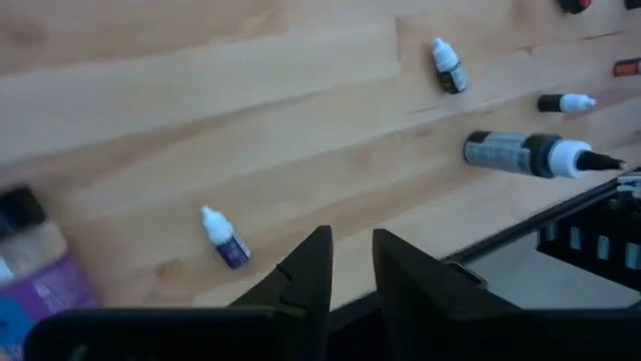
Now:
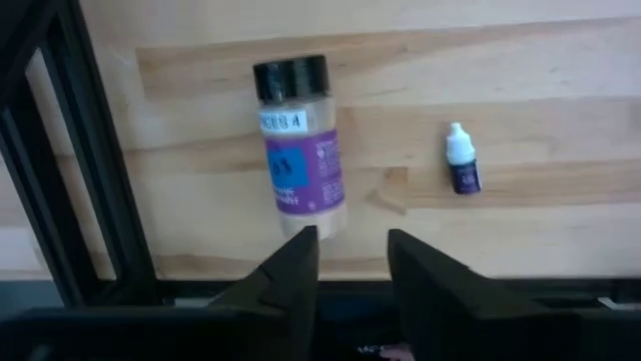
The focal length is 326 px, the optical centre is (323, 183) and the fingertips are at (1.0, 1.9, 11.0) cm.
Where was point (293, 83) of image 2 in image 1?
out of view
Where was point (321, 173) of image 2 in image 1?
[51, 310]
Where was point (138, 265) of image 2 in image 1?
out of view
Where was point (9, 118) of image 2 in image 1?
out of view
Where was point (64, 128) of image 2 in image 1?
out of view
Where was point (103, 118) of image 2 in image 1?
out of view
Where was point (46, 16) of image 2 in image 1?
out of view
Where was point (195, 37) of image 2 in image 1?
out of view
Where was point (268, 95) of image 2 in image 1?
out of view
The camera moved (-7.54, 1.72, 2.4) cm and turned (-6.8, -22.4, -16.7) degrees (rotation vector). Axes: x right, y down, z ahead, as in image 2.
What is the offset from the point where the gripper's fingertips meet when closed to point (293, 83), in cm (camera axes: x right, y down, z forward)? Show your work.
Match in image 1: out of view, so can't triangulate
Depth by eye ≈ 18.0 cm
Right of the camera = (x − centre x) × depth ÷ focal length = (293 − 323) × 18.0 ÷ 326 = -1.7 cm
Down from the camera = (y − centre y) × depth ÷ focal length = (83 − 183) × 18.0 ÷ 326 = -5.5 cm
Offset = (right, down, depth) − fingertips = (-1.7, -5.5, 18.0) − (1.0, 1.9, 11.0) = (-2.7, -7.4, 7.0) cm
Between the fingers? no
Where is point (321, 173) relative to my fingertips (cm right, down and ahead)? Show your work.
Match in image 1: (51, 310)
Lens distortion: small
Without the rotation = (51, 310) rotated by (6.8, 22.4, 16.7) degrees = (210, 198)
Disparity in x = 210 − 321 = -111 px
Pixels from centre = 210 − 323 = -113 px
Depth = (focal length × move right − pixels from centre × move ahead) ÷ disparity = (326 × (-7.54) − (-113) × 2.4) ÷ (-111) = (-2458.04 − (-271.2)) ÷ (-111) = -2186.84 ÷ (-111) = 19.7 cm
Right of the camera = (x − centre x) × depth ÷ focal length = (321 − 323) × 19.7 ÷ 326 = -0.1 cm
Down from the camera = (y − centre y) × depth ÷ focal length = (173 − 183) × 19.7 ÷ 326 = -0.6 cm
Offset = (right, down, depth) − fingertips = (-0.1, -0.6, 19.7) − (1.0, 1.9, 11.0) = (-1.1, -2.5, 8.7) cm
Between the fingers? no
